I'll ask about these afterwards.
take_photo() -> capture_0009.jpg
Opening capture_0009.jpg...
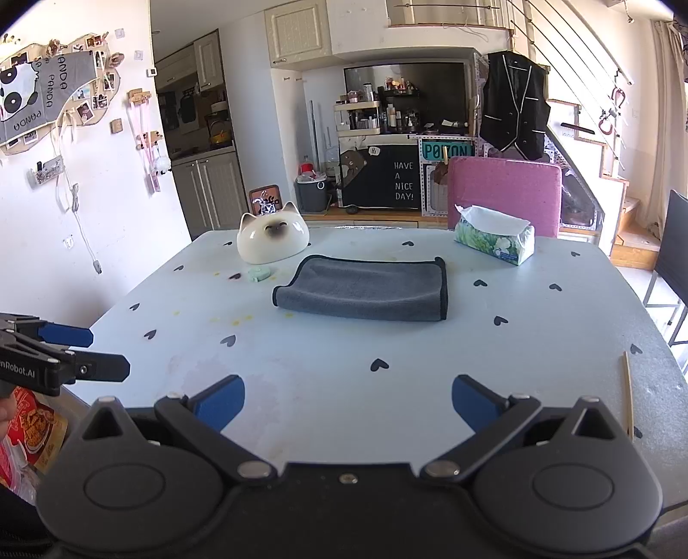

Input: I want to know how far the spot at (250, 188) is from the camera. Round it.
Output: 8 ft
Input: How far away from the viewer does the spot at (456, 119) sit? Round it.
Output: 7 ft
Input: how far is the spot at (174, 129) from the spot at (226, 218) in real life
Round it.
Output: 4 ft
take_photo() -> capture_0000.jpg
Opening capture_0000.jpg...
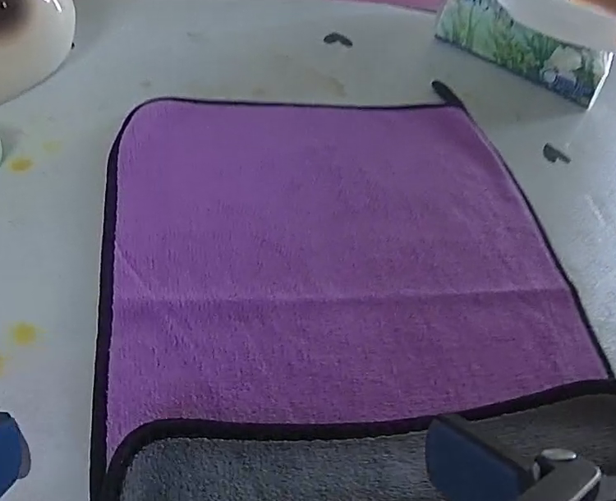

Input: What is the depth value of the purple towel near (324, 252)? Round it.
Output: 1 ft
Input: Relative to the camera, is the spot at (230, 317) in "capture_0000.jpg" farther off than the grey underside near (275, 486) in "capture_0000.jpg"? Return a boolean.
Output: True
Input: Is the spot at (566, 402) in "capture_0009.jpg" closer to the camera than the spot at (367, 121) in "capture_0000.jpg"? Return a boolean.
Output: True
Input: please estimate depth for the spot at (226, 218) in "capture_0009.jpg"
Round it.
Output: 9 ft
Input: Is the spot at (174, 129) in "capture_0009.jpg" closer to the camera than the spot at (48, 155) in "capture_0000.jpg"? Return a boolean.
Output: False
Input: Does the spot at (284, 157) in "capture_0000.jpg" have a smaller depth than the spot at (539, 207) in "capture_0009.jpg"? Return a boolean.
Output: True
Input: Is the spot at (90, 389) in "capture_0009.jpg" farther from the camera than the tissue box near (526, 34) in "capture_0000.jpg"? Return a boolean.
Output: False
